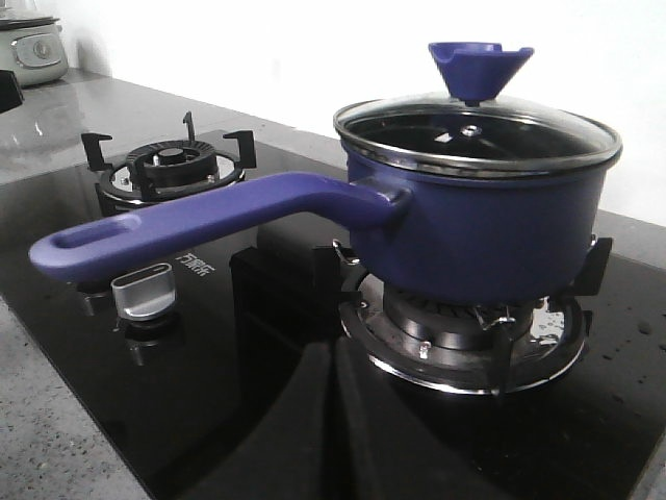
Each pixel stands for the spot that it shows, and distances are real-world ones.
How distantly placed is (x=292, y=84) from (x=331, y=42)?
119 mm

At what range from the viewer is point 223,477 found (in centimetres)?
6.5

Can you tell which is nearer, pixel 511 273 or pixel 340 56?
pixel 511 273

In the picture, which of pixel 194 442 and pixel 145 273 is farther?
pixel 145 273

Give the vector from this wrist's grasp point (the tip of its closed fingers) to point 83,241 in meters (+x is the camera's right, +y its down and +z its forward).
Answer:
(-0.091, -0.031, 0.065)

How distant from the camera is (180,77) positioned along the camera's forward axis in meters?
1.087

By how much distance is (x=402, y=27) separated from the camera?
66.4 centimetres

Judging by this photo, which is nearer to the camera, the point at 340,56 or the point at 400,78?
the point at 400,78

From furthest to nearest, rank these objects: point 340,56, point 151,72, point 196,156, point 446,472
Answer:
point 151,72 > point 340,56 > point 196,156 > point 446,472

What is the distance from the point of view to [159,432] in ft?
0.990

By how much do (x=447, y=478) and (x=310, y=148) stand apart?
0.733 metres

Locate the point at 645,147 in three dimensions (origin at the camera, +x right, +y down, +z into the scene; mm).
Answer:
(313, -93, 522)

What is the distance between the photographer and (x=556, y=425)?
0.979 ft

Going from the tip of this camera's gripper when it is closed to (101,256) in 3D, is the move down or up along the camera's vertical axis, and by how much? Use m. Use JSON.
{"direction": "up", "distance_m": 0.026}

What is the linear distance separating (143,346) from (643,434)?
0.326 meters

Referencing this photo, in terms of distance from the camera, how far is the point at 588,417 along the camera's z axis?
303 millimetres

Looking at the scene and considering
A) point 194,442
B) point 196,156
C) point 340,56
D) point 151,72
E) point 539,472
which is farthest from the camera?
point 151,72

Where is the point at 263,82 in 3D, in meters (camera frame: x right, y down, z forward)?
(-0.129, -0.275, 0.899)

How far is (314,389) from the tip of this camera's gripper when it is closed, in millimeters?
28

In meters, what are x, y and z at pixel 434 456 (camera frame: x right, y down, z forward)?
(0.013, 0.030, 0.070)

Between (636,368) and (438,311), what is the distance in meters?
0.133

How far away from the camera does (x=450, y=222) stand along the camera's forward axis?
26.8 centimetres

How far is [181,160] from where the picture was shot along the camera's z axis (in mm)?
637

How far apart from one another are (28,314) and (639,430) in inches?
17.25

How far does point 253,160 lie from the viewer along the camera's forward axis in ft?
2.166

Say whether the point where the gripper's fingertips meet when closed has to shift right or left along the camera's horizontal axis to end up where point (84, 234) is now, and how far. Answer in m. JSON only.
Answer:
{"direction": "left", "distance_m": 0.091}

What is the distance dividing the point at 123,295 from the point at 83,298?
0.270 ft
